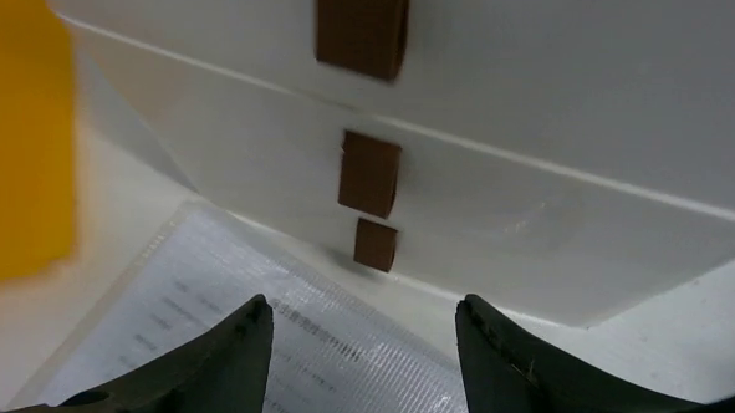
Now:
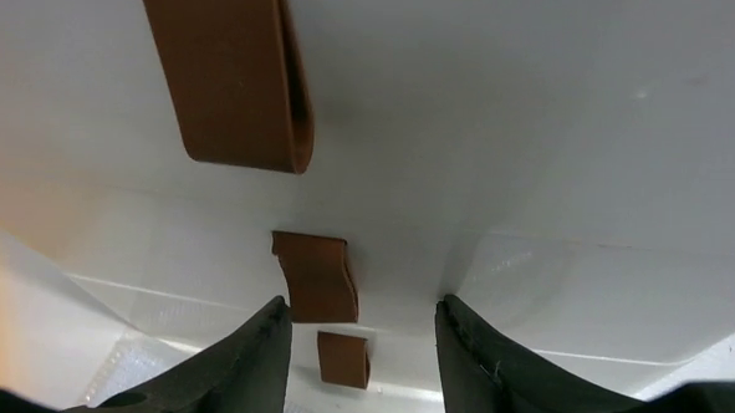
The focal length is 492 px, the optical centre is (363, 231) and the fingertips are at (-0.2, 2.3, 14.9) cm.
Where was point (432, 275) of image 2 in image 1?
[464, 192]
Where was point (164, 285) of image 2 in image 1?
[231, 161]
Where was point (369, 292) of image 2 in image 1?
[408, 196]
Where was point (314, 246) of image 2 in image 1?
[373, 148]
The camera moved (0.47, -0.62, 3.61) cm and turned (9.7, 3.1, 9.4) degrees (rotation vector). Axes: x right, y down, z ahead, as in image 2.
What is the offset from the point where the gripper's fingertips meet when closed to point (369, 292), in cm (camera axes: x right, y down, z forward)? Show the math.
Same point in image 1: (408, 196)
Lens distortion: too large to triangulate
Depth by eye ≈ 14.7 cm
Right of the camera = (x − centre x) × depth ÷ focal length = (369 − 363) × 14.7 ÷ 492 = 0.2 cm
Down from the camera = (y − centre y) × depth ÷ focal length = (292 − 231) × 14.7 ÷ 492 = 1.8 cm
From the fingertips = (right, down, depth) − fingertips = (0.2, 1.8, 14.7) − (-0.2, 2.3, 14.9) = (0.4, -0.5, -0.2) cm
Would the fingertips close on that exact spot? yes
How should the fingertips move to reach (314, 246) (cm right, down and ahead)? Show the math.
Same point in image 1: (373, 148)
Lens distortion: small
With the camera's turn undone = (373, 148) rotated by (-9.7, -3.1, -9.4) degrees = (340, 233)
Shift in x = 340 − 314 = 26 px
Pixels from centre = 340 − 363 = -23 px
Depth = (focal length × move right − pixels from centre × move ahead) ÷ shift = (492 × 0.47 − (-23) × 3.61) ÷ 26 = (231.24 − (-83.03)) ÷ 26 = 314.27 ÷ 26 = 12.1 cm
Right of the camera = (x − centre x) × depth ÷ focal length = (314 − 363) × 12.1 ÷ 492 = -1.2 cm
Down from the camera = (y − centre y) × depth ÷ focal length = (246 − 231) × 12.1 ÷ 492 = 0.4 cm
From the fingertips = (right, down, depth) − fingertips = (-1.2, 0.4, 12.1) − (-0.2, 2.3, 14.9) = (-1.0, -1.9, -2.8) cm
Would the fingertips close on that exact spot? no
